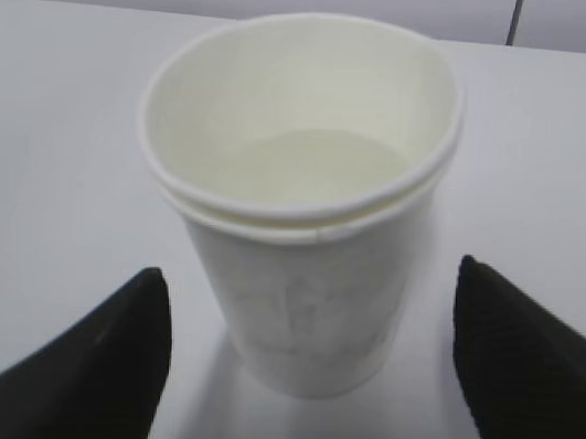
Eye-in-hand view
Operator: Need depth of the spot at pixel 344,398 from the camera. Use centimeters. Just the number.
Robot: 17
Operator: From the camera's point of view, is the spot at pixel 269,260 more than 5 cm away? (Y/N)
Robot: Y
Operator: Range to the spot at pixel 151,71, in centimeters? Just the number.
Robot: 30
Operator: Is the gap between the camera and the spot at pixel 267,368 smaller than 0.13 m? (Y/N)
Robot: N
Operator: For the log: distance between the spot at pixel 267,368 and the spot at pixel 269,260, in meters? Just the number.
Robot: 0.06
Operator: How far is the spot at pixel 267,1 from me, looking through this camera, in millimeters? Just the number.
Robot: 336
